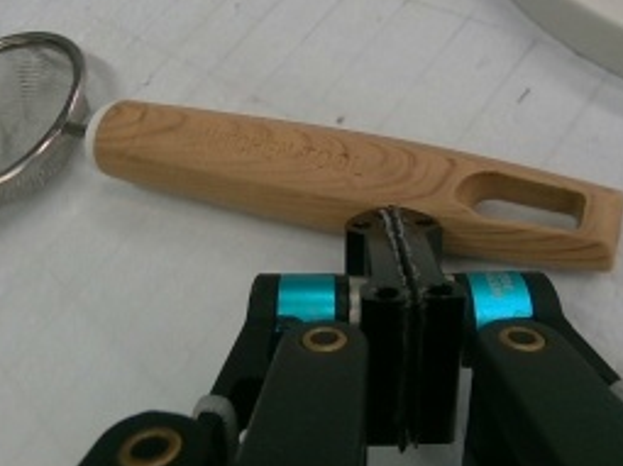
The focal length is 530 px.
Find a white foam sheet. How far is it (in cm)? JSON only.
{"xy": [35, 323], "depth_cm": 13.5}
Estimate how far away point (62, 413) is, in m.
0.121
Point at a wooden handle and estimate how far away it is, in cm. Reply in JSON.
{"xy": [304, 174], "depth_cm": 11.2}
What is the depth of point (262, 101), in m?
0.148
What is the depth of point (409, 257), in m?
0.082
